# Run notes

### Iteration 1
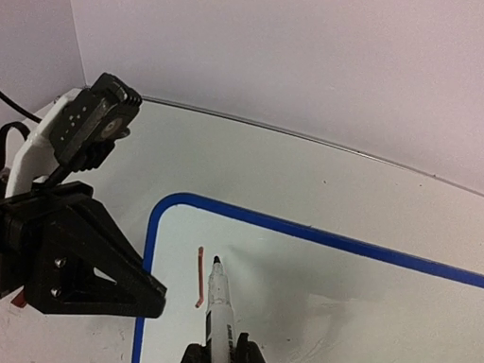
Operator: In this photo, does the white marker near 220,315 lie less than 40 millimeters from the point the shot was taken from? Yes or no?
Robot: no
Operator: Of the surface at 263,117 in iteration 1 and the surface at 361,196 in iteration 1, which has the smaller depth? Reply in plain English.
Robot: Closer: the surface at 361,196 in iteration 1
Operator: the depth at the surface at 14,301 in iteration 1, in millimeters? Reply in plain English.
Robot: Somewhere near 294 millimeters.

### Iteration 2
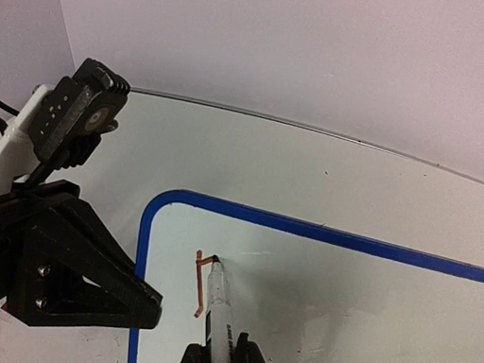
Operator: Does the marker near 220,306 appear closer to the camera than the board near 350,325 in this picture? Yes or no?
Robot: yes
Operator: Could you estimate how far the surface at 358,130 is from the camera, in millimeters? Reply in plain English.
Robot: Depth: 551 millimeters.
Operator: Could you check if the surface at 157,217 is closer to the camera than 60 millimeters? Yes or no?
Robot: no

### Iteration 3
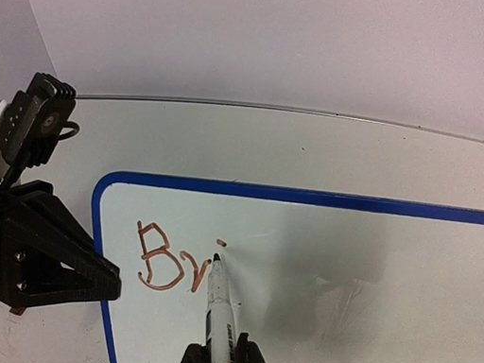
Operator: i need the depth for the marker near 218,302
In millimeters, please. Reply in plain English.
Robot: I'd estimate 118 millimeters.
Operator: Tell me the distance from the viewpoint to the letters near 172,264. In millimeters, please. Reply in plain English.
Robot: 167 millimeters or so.

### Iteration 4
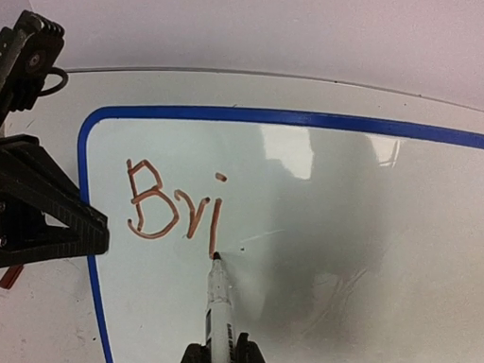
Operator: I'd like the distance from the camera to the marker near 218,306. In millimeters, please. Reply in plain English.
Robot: It's 113 millimeters away.
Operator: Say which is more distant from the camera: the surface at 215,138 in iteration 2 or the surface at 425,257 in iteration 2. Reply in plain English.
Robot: I'd go with the surface at 215,138 in iteration 2.
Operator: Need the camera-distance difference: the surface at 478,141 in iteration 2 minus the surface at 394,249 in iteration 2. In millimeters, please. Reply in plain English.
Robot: My estimate is 334 millimeters.
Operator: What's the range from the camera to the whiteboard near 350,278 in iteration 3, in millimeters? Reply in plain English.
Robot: Its depth is about 142 millimeters.
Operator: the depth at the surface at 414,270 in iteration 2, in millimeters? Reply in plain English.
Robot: That's 119 millimeters.
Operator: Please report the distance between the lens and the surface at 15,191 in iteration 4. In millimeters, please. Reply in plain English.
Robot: Looks like 144 millimeters.
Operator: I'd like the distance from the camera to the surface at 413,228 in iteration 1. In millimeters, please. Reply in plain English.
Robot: The surface at 413,228 in iteration 1 sits about 413 millimeters away.
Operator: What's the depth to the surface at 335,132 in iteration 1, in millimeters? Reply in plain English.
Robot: Its depth is about 581 millimeters.
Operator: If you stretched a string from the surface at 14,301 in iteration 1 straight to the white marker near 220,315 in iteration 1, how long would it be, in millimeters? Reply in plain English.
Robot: About 332 millimeters apart.
